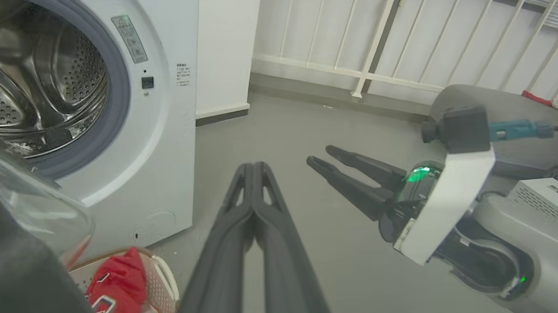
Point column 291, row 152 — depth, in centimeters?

~128.5 cm.

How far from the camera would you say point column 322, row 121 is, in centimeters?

~163.1 cm.

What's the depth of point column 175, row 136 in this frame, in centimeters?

~57.6 cm.

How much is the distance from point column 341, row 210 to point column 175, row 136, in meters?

~0.677 m.

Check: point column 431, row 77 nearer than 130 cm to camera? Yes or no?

No.

